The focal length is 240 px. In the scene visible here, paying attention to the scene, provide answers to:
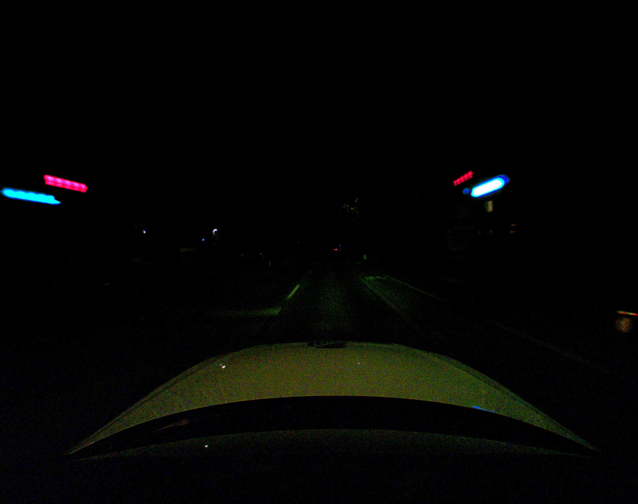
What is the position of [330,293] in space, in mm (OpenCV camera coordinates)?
(261, 1485, 8274)

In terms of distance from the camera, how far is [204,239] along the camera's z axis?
48.6 metres

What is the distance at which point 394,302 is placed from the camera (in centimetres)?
627

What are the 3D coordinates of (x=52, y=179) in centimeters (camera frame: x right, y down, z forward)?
(-497, -130, 438)

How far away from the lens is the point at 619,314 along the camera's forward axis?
156 inches

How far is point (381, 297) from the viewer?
283 inches

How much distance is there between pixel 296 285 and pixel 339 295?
2.83m

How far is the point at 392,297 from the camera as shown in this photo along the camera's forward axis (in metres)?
6.86

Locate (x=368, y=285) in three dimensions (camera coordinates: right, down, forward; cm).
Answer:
(180, 135, 947)

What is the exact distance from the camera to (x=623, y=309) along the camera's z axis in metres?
4.25

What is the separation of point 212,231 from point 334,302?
52.6m

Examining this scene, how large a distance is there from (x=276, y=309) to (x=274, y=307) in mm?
174

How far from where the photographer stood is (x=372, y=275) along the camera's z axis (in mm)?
12274

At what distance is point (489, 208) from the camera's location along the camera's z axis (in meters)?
27.2

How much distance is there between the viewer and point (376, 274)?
12510mm
